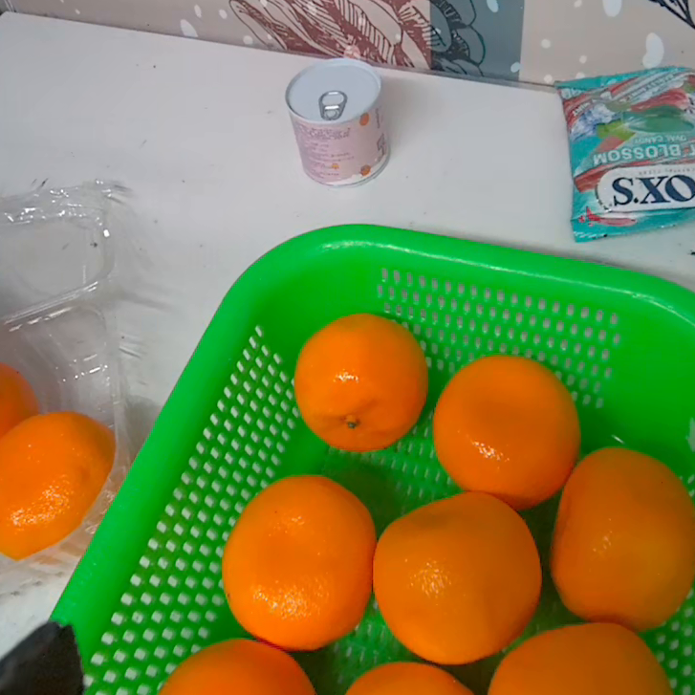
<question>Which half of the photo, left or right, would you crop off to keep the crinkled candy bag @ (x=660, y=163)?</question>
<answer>left</answer>
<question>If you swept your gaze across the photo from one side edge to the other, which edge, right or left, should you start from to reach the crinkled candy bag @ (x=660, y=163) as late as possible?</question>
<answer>left</answer>
